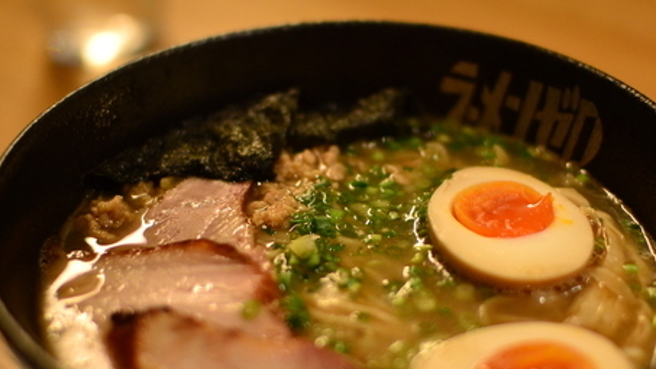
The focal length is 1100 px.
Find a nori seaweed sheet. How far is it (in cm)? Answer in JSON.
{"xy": [249, 138], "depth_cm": 37.4}
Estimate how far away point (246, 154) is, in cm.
36.9
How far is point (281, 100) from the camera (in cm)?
38.9
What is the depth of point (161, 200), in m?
0.362
